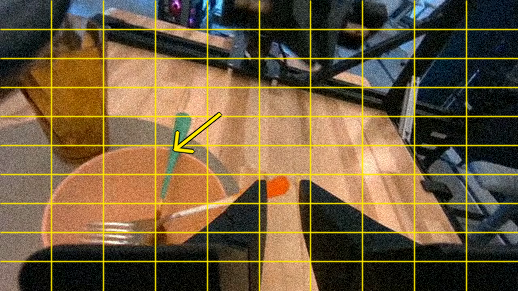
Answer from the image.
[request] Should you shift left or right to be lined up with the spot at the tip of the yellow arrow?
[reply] Left
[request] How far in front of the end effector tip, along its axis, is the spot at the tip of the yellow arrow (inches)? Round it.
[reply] ~7 inches
